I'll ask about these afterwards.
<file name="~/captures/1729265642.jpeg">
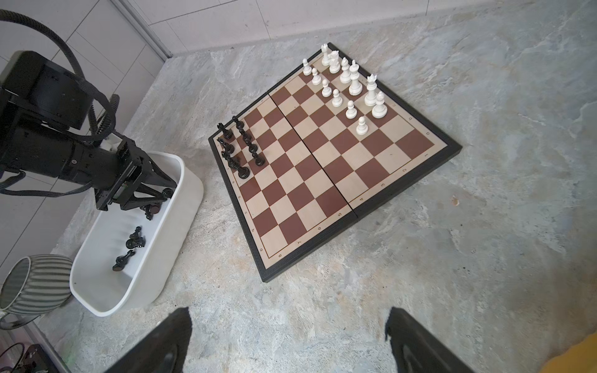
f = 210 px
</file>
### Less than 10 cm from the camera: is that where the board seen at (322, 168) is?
no

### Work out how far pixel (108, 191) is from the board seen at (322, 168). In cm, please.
Roughly 32.9 cm in a straight line.

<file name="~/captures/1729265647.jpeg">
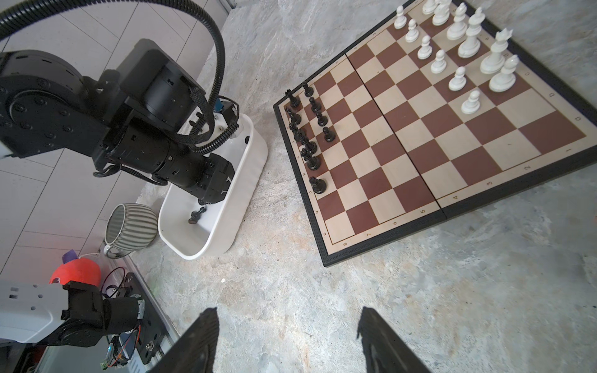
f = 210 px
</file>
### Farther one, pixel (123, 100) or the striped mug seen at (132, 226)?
The striped mug seen at (132, 226).

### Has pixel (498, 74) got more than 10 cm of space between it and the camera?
yes

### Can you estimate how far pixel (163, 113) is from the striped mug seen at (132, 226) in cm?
It's about 33.2 cm.

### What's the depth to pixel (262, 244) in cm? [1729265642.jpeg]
It's roughly 29.6 cm from the lens.

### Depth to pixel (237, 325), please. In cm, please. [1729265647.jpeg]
About 33.4 cm from the camera.

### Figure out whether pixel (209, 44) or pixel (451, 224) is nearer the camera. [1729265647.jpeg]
Pixel (451, 224), I think.

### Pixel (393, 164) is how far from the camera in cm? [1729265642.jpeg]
The depth is 26.9 cm.

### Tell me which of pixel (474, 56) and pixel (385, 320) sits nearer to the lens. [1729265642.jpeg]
It looks like pixel (385, 320) is nearer.

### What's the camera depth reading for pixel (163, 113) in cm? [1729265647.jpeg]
Estimated at 22.9 cm.

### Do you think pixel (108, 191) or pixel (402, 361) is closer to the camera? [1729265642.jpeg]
I'd say pixel (402, 361).

